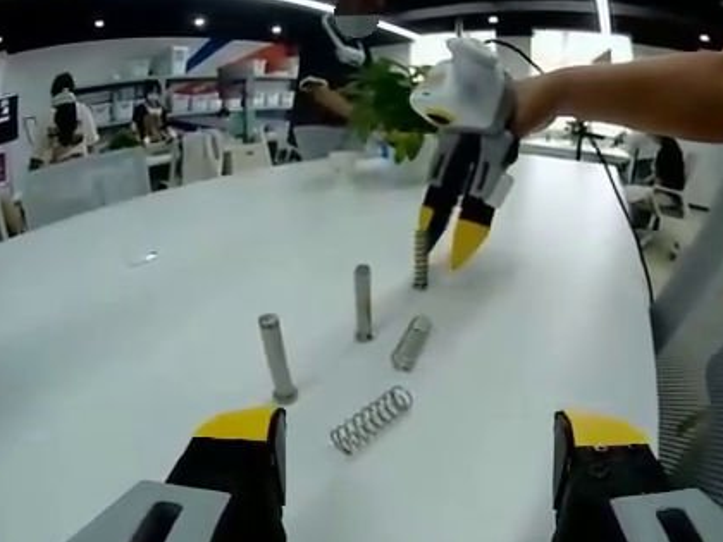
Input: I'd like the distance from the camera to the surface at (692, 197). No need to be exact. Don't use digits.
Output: One hundred twenty-one inches
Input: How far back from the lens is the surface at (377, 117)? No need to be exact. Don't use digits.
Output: Thirty-two inches
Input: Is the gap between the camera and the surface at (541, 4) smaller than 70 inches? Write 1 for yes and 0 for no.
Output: 0
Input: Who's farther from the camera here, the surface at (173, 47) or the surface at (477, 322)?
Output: The surface at (173, 47)
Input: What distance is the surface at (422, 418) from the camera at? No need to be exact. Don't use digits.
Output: Eight inches
